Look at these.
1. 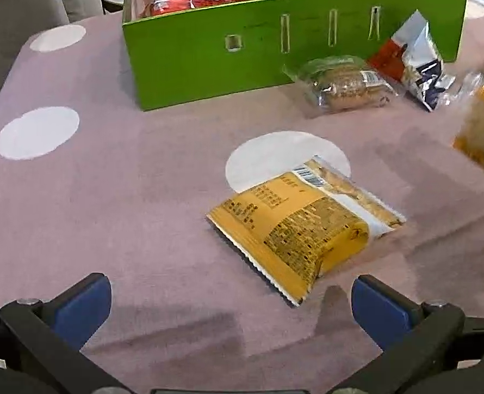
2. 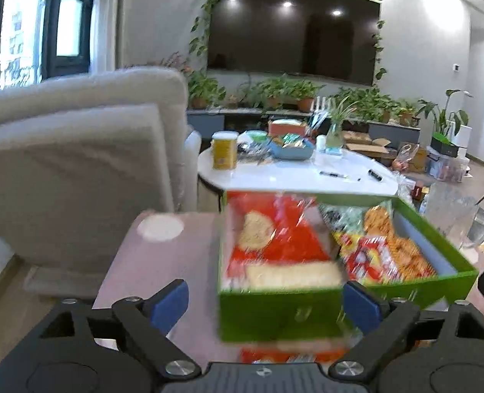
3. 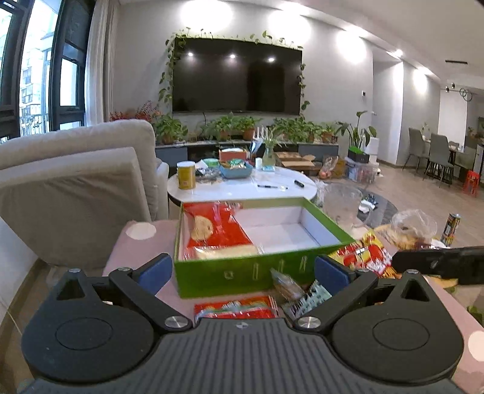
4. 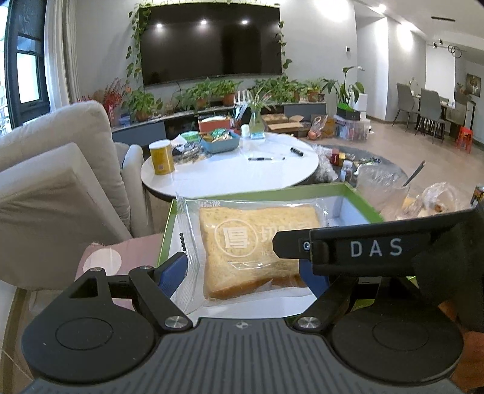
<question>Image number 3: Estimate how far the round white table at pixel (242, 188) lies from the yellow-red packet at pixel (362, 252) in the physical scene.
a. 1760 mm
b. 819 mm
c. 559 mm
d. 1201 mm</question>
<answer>b.</answer>
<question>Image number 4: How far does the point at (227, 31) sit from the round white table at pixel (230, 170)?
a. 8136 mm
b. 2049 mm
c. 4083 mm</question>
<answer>b.</answer>
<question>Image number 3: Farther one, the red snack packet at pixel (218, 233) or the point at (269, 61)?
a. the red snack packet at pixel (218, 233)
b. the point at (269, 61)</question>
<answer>b.</answer>
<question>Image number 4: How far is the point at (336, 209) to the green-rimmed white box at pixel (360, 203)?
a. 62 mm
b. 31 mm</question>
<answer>a.</answer>
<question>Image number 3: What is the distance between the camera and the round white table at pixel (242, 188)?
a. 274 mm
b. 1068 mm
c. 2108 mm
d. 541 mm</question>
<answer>b.</answer>
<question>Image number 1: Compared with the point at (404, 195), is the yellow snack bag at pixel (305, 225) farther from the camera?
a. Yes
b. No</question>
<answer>b.</answer>
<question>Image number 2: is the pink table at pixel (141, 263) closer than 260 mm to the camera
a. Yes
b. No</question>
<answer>b.</answer>
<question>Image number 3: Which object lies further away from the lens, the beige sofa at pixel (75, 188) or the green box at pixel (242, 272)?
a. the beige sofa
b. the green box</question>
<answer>a.</answer>
